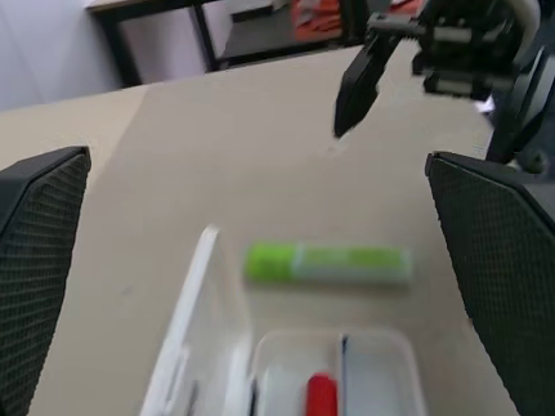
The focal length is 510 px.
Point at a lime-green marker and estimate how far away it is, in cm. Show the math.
Pixel: (269, 262)
Opposite edges: (245, 261), (411, 263)
Size in the image = sqrt((411 - 245)^2 + (263 - 261)^2) = 166 px
Real size ≈ 11.5 cm
Distance = focal length * real size / size in the image = 510 * 11.5 / 166 = 35.3 cm
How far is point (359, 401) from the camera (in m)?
0.26
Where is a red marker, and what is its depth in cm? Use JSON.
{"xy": [321, 387], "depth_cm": 26.2}
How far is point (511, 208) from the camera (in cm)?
7.4
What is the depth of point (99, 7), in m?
1.25
